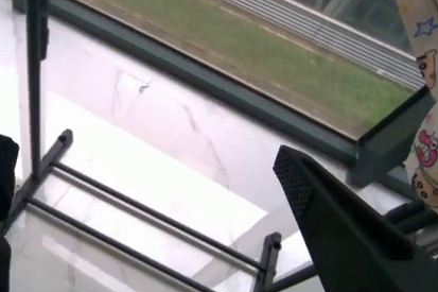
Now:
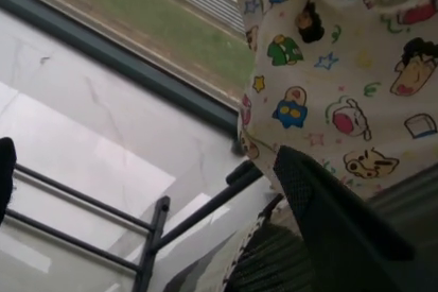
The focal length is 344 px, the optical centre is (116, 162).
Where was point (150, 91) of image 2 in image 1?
[250, 118]
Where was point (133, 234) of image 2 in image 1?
[240, 272]
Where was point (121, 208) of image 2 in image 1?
[225, 242]
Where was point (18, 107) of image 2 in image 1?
[119, 136]
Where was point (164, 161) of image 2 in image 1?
[270, 193]
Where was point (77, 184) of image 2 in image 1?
[180, 215]
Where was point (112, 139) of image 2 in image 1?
[214, 169]
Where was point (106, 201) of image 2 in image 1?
[210, 235]
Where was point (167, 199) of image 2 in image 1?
[277, 235]
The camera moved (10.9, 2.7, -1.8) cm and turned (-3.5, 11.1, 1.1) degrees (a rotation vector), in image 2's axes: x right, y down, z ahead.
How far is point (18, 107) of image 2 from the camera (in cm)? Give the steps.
In image 1: (119, 136)
Lens distortion: small
Without the rotation = (119, 136) rotated by (3.5, -11.1, -1.1) degrees = (51, 115)
Parallax in x = 51 − 18 = 33 px
Pixels from centre = 51 − 116 = -65 px
Depth = (focal length × move right − pixels from centre × move ahead) / parallax = (344 × 10.9 − (-65) × (-1.8)) / 33 = (3749.6 − 117) / 33 = 3632.6 / 33 = 110.1 cm
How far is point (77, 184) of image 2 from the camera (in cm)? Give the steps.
In image 1: (180, 215)
Lens distortion: small
Without the rotation = (180, 215) rotated by (3.5, -11.1, -1.1) degrees = (113, 192)
Parallax in x = 113 − 77 = 36 px
Pixels from centre = 113 − 116 = -3 px
Depth = (focal length × move right − pixels from centre × move ahead) / parallax = (344 × 10.9 − (-3) × (-1.8)) / 36 = (3749.6 − 5.4) / 36 = 3744.2 / 36 = 104.0 cm
